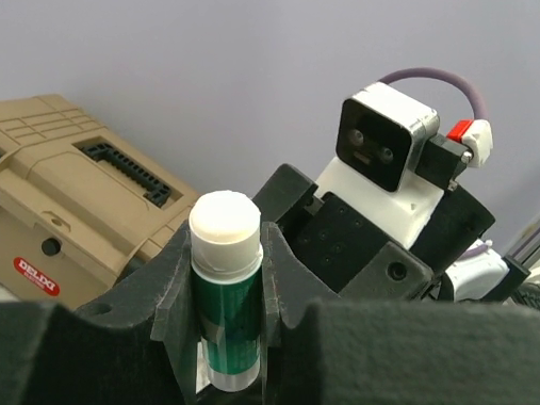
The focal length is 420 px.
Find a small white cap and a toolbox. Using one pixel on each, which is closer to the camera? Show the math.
Small white cap: at (223, 217), depth: about 10.0 cm
Toolbox: at (41, 196), depth: about 52.8 cm
Comparison: 10.0 < 52.8
Closer to the camera: small white cap
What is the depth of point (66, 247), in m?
0.514
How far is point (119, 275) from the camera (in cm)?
50.4
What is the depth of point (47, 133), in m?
0.596
